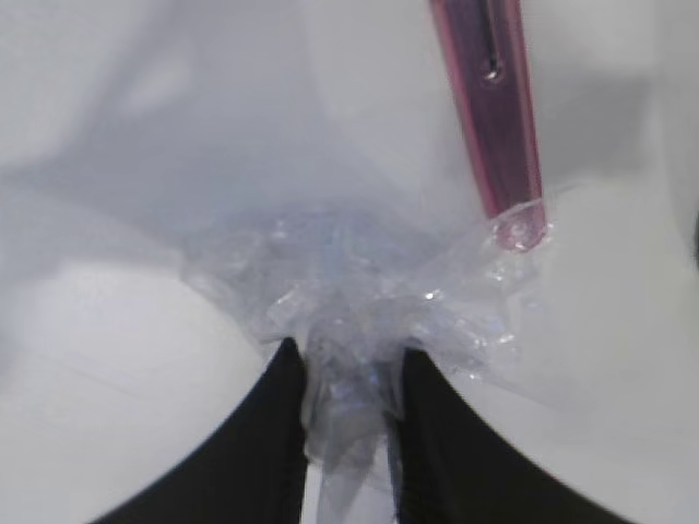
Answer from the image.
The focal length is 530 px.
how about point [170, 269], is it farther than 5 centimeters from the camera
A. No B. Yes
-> B
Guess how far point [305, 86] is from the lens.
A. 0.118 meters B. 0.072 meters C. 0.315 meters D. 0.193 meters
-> A
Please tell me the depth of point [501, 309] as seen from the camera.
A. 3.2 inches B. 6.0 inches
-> B
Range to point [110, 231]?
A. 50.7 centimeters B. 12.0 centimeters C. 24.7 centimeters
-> B
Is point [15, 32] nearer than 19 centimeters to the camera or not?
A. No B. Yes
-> B
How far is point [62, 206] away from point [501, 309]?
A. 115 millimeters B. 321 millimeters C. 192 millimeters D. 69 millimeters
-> A
